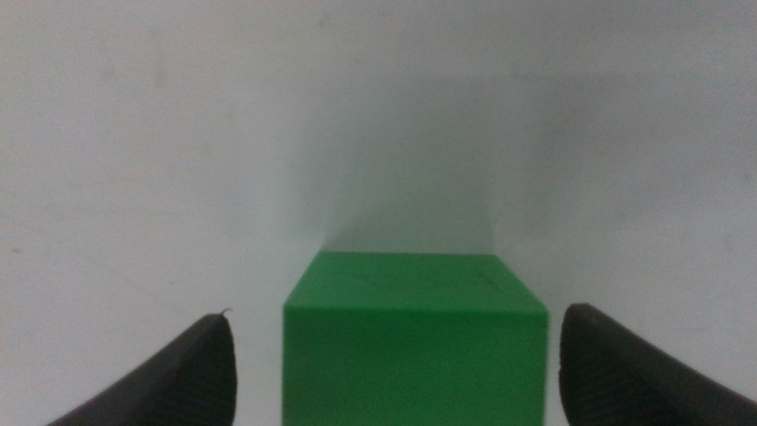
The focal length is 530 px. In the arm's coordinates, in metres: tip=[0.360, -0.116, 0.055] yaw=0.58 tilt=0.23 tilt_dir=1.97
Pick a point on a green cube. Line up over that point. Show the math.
Green cube: at (414, 344)
Going straight down, the gripper lands at: (395, 352)
Gap right in the picture ≈ 0.003 m
Gap up in the picture ≈ 0.005 m
Picture right, in the arm's axes = (cos(yaw), sin(yaw)) = (cos(0.58), sin(0.58)) = (0.836, 0.548)
Picture up, in the arm's axes = (-sin(yaw), cos(yaw)) = (-0.548, 0.836)
Move = gap right * picture right + gap up * picture up = 0.003 * (0.836, 0.548) + 0.005 * (-0.548, 0.836) = (0.000, 0.006) m
Goal = tip + move = (0.360, -0.116) + (0.000, 0.006) = (0.360, -0.110) m
Length of the move = sqrt(0.000^2 + 0.006^2) = 0.006 m
Lined up before moving (within 0.02 m)? 0.006 < 0.02, so yes
